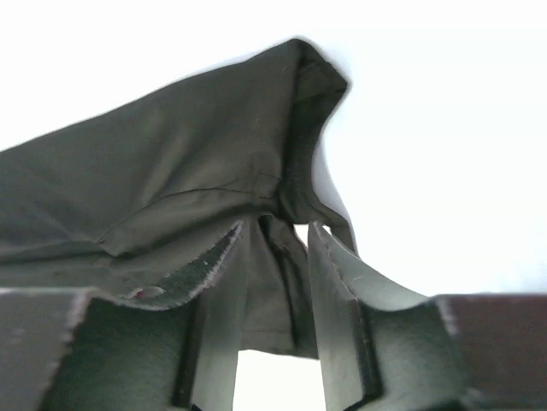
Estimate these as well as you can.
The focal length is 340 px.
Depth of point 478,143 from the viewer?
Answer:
0.184 m
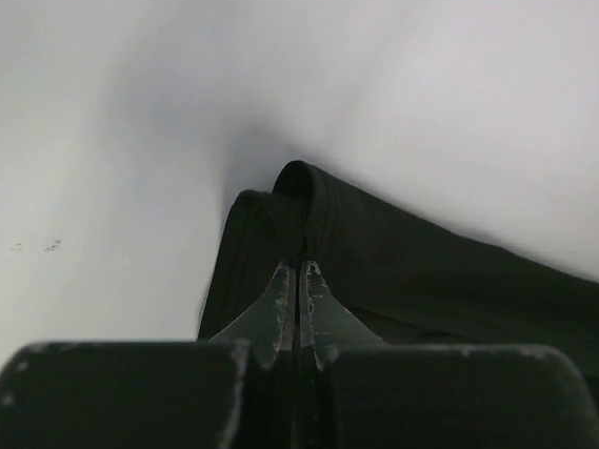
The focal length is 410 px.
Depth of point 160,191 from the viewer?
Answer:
0.199 m
